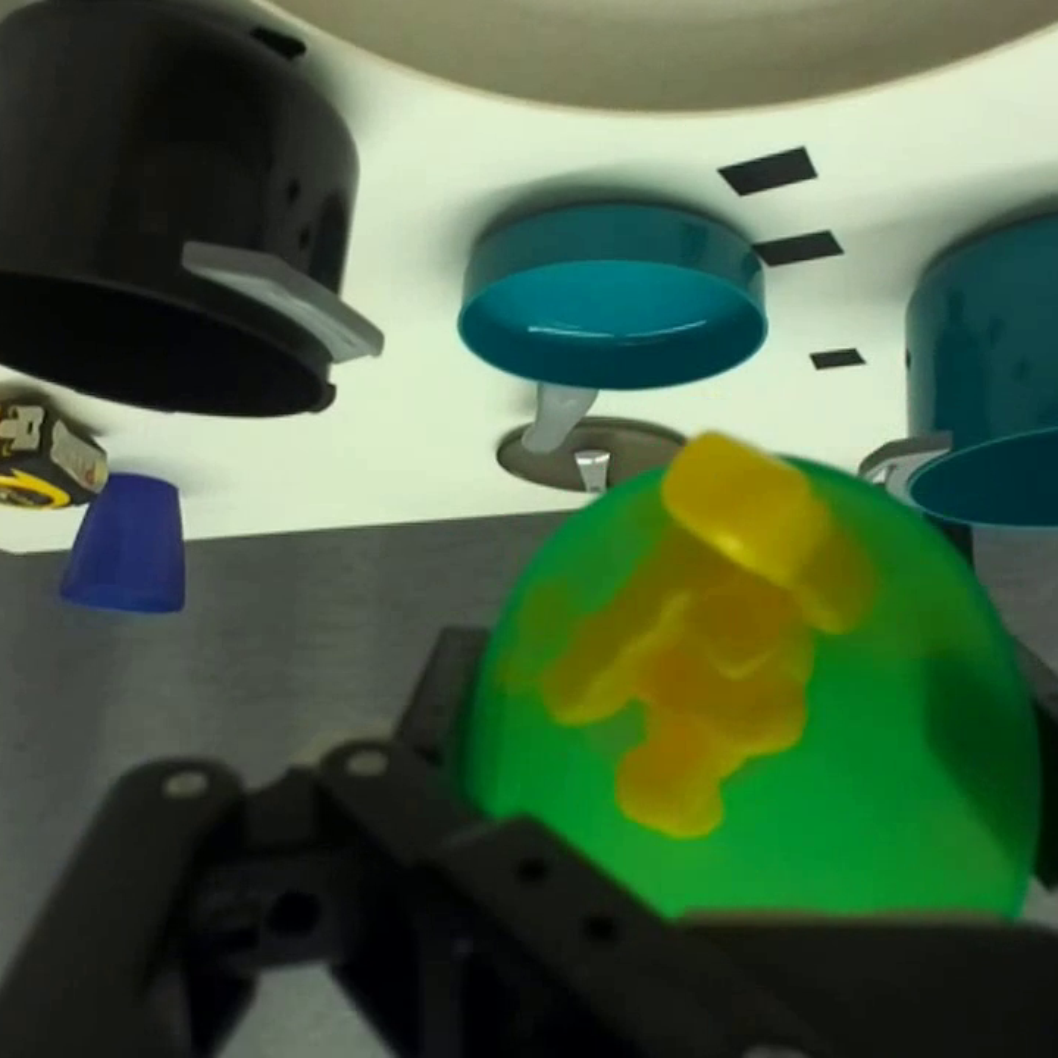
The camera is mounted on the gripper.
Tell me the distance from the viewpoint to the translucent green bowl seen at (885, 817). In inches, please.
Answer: ~6.1 in
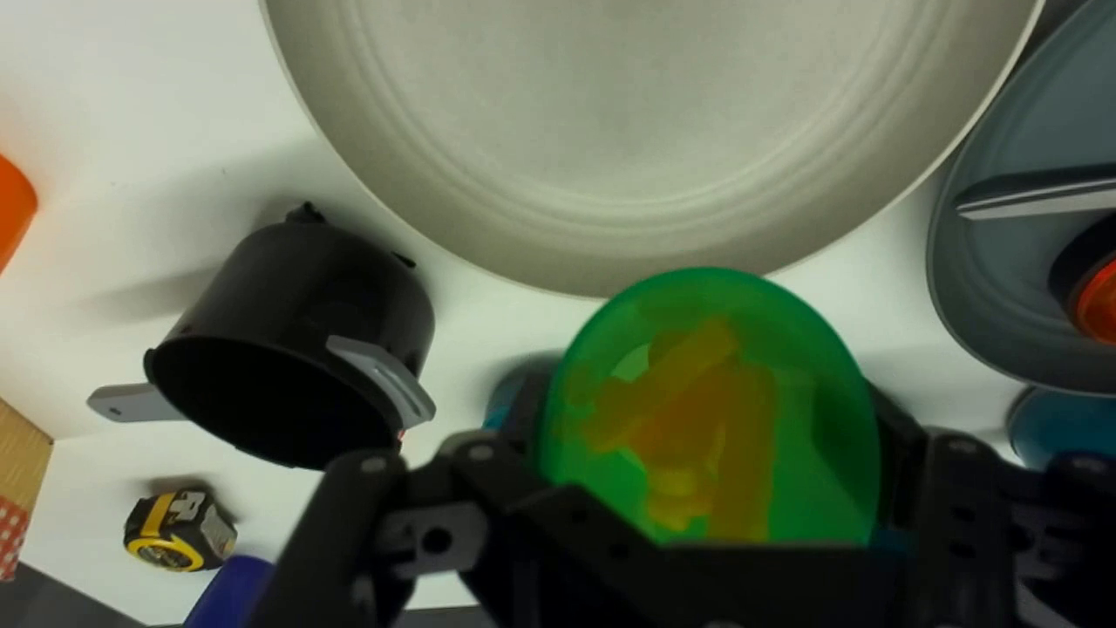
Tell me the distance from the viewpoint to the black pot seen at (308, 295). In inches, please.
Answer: ~10.5 in
